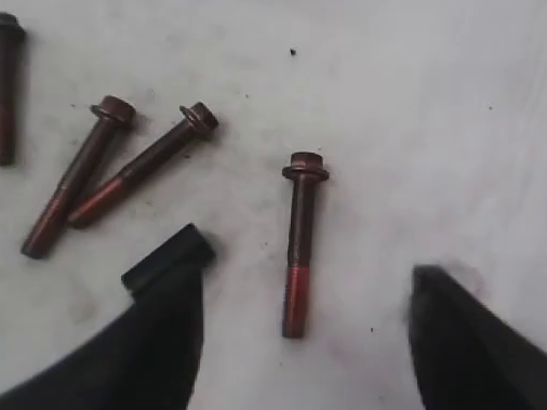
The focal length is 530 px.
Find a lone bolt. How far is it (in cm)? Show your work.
Location: (302, 245)
Edges: (305, 151), (305, 333)
Size in the image = 333 - 151 = 182 px
True size ≈ 7.4 cm
Distance = focal length × true size / size in the image = 530 × 7.4 / 182 = 21.5 cm
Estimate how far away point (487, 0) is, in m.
0.277
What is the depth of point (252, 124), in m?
0.246
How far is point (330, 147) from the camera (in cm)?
24.2
